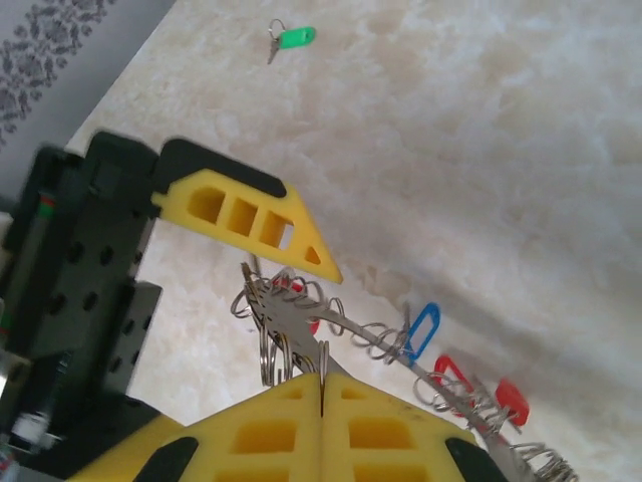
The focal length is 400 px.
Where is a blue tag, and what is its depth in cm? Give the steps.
Location: (431, 310)
Edge pixels: (406, 354), (438, 307)
Apparent size = √((438 - 406)² + (354 - 307)²) = 57 px
True size ≈ 4.2 cm
Depth = focal length × true size / apparent size = 400 × 4.2 / 57 = 29.5 cm
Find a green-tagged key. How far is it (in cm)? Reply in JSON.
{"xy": [299, 37], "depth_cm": 44.1}
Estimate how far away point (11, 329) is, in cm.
11.2
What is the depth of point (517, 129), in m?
0.313
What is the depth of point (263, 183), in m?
0.129
